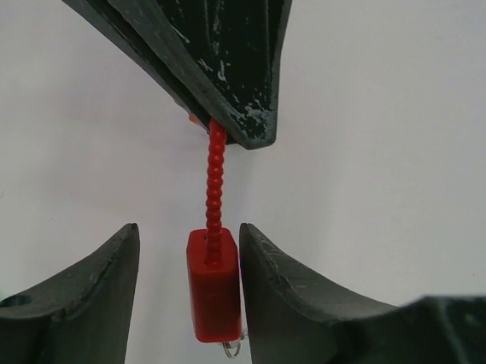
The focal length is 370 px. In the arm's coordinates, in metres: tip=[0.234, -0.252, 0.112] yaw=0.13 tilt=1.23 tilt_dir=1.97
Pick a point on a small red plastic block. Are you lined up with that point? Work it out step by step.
Small red plastic block: at (213, 277)
Spot straight below the gripper: (286, 248)
Gap right in the image ~ 0.021 m (measured parallel to the ground, though from here the point appears left of the landing spot)
Gap up in the image ~ -0.020 m
Image right, in the arm's axes = (cos(yaw), sin(yaw)) = (cos(0.13), sin(0.13)) = (0.992, 0.130)
Image up, in the arm's axes = (-sin(yaw), cos(yaw)) = (-0.130, 0.992)
Move = gap right * image right + gap up * image up = 0.021 * (0.992, 0.130) + (-0.020) * (-0.130, 0.992) = (0.023, -0.017) m
Goal = tip + move = (0.234, -0.252) + (0.023, -0.017) = (0.257, -0.269) m
Length of the move = sqrt(0.023**2 + (-0.017)**2) = 0.029 m
Lined up (within 0.02 m)? 0.029 >= 0.02, so no
